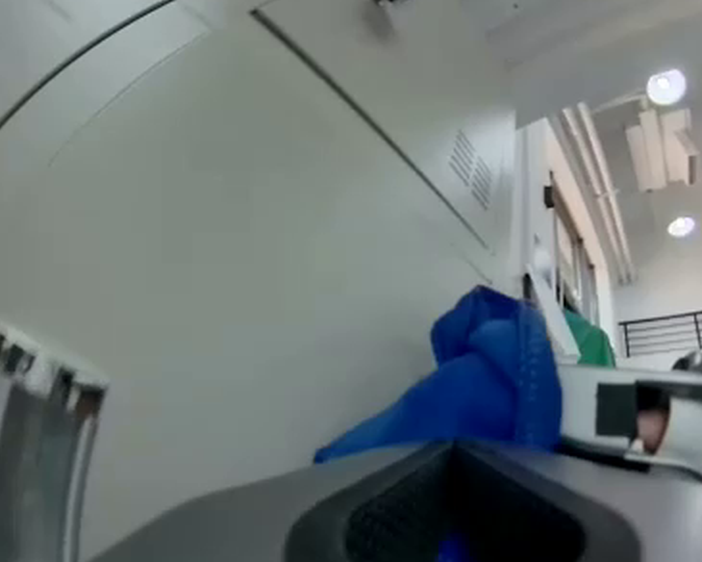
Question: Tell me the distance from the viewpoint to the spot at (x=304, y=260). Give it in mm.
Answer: 137 millimetres

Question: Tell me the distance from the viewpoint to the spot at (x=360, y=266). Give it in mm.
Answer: 155 millimetres

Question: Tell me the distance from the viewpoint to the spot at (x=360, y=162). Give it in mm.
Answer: 169 millimetres

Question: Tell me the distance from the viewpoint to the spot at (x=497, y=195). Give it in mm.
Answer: 281 millimetres

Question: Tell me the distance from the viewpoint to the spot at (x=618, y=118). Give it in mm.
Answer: 2703 millimetres

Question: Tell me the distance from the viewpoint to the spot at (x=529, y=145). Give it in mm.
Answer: 2031 millimetres

